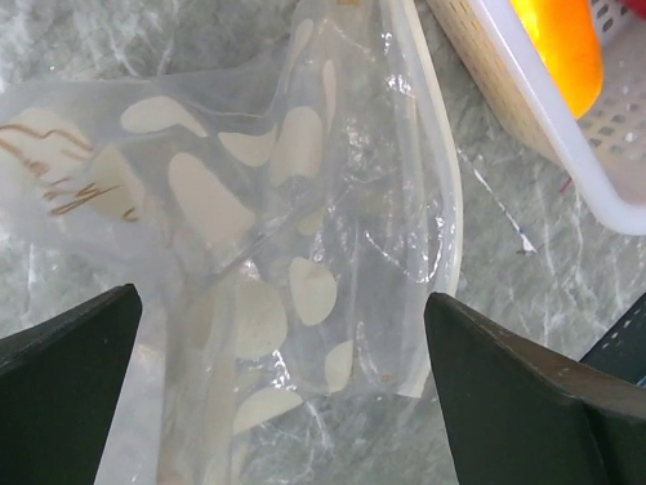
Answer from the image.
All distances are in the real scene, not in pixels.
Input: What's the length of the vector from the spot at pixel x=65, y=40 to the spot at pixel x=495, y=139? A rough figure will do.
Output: 25 cm
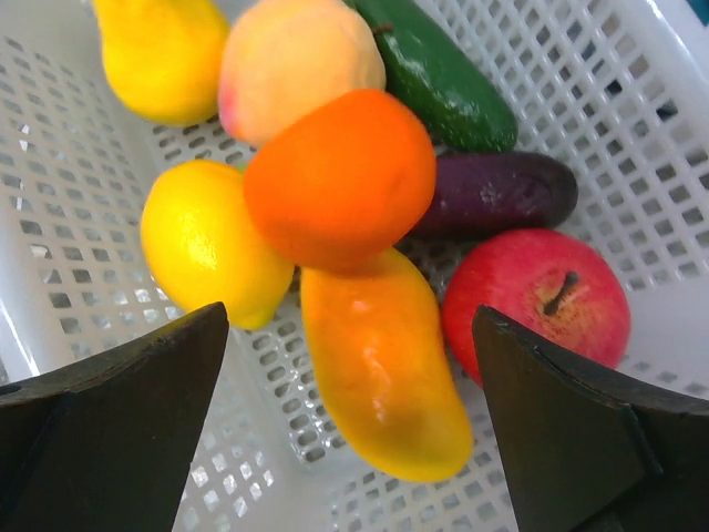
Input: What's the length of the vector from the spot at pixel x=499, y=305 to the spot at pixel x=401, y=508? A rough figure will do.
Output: 11 cm
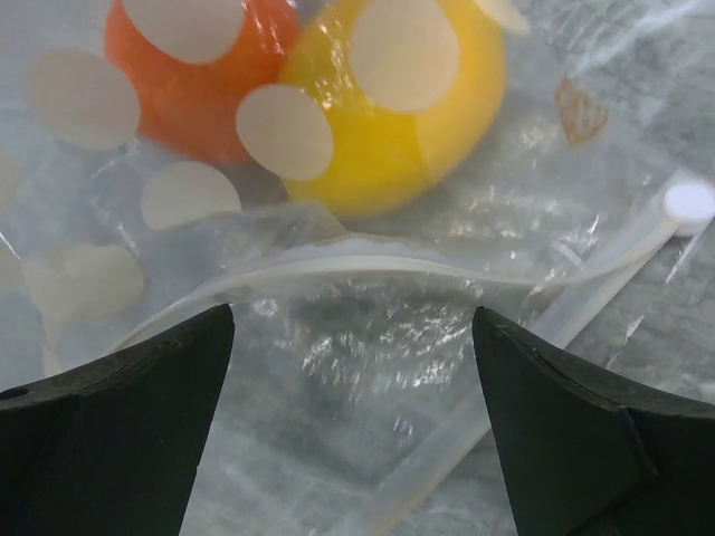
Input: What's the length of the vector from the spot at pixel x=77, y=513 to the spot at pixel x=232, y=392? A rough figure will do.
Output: 12 cm
